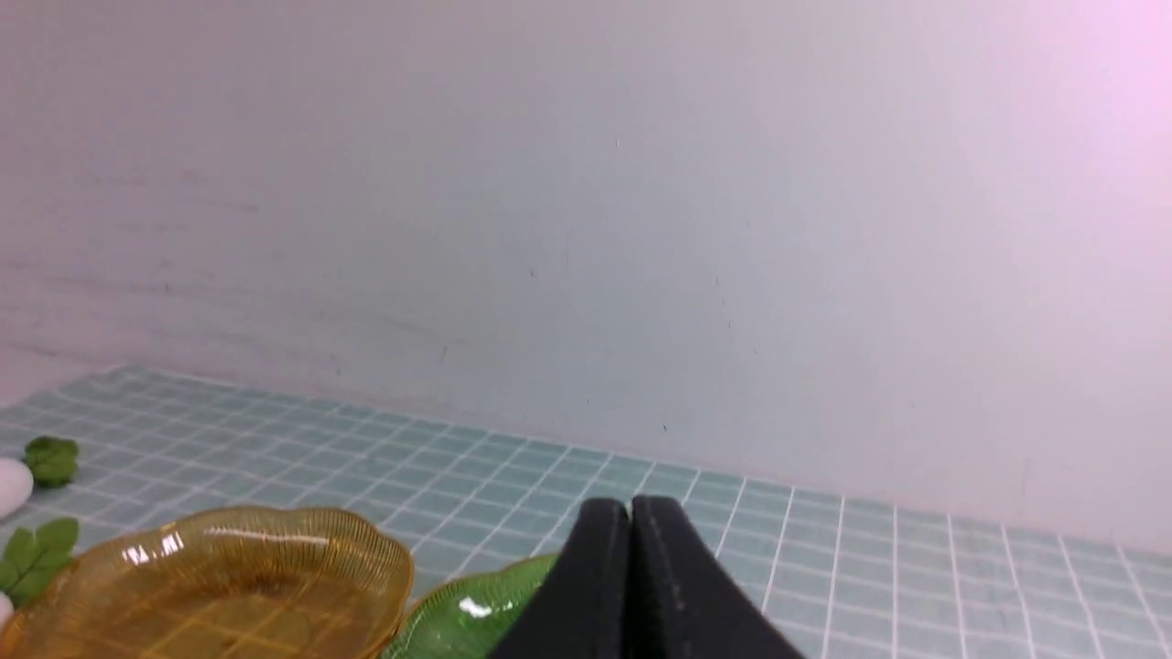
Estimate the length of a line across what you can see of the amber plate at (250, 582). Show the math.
Real size ≈ 25.7 cm
Edge pixels: (52, 583), (411, 583)
Size in the image = 411 − 52 = 359 px
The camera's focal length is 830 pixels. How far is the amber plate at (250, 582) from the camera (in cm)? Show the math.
Depth = focal length × real size ÷ size in the image = 830 × 25.7 ÷ 359 = 59.4 cm
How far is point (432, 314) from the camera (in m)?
0.963
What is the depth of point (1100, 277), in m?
0.721
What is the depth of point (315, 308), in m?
1.016
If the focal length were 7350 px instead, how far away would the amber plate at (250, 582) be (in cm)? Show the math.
Depth = focal length × real size ÷ size in the image = 7350 × 25.7 ÷ 359 = 526.2 cm
